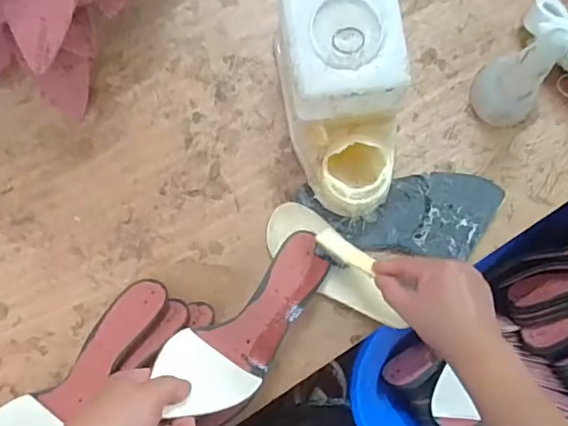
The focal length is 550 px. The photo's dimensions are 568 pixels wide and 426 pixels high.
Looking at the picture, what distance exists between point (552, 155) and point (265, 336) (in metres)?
0.379

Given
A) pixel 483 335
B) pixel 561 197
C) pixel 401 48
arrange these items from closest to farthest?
pixel 483 335 < pixel 401 48 < pixel 561 197

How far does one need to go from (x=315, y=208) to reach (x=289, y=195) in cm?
3.1

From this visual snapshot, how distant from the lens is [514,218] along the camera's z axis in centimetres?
59.1

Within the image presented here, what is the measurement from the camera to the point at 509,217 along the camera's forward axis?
23.24 inches

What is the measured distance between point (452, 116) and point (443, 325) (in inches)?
10.53

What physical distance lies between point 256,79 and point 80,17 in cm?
17.3

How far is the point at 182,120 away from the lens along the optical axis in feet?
2.013

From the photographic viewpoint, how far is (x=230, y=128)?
61.2 cm

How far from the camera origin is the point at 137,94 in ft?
2.026

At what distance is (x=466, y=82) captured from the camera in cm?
61.7

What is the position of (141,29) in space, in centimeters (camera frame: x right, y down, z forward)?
(-14.3, -18.5, 62.3)

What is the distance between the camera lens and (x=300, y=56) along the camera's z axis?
0.497 metres

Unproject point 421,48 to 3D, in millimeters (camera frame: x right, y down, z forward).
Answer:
(153, -177, 619)

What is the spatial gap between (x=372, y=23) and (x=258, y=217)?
221 mm

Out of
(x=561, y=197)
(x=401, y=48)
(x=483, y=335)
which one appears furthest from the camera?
(x=561, y=197)

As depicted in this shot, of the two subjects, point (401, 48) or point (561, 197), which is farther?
point (561, 197)

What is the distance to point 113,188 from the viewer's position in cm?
60.0

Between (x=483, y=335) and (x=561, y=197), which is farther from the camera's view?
(x=561, y=197)

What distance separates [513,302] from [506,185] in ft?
0.797

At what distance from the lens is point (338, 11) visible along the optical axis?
0.500 m

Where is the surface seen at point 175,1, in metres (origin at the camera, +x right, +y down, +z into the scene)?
(-0.109, -0.216, 0.629)

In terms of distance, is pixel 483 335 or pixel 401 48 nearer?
pixel 483 335
